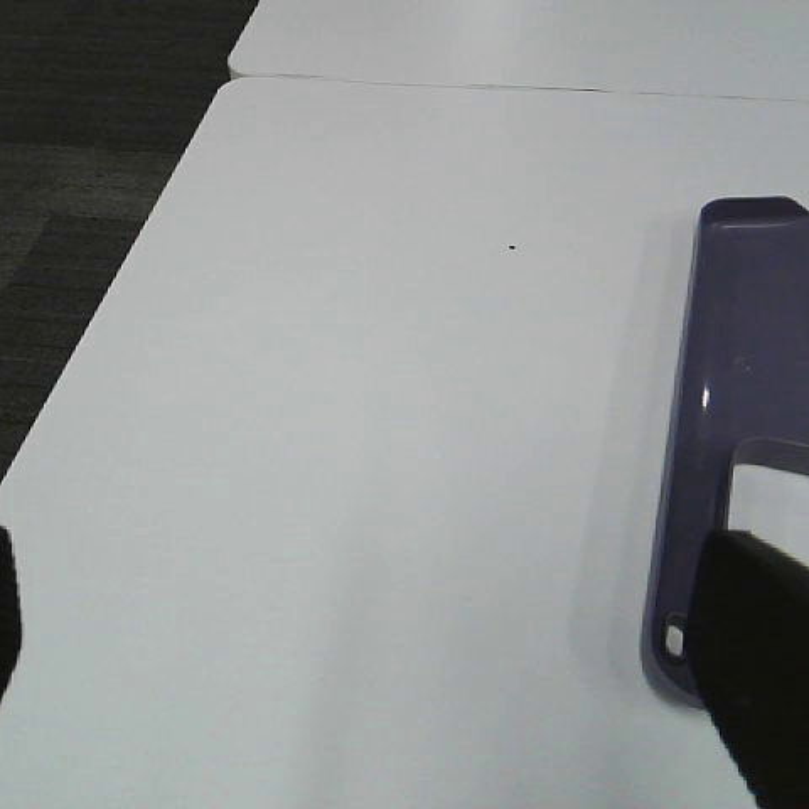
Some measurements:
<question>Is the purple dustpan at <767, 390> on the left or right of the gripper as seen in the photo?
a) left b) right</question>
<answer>b)</answer>
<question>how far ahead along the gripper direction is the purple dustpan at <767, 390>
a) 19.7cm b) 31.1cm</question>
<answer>b)</answer>
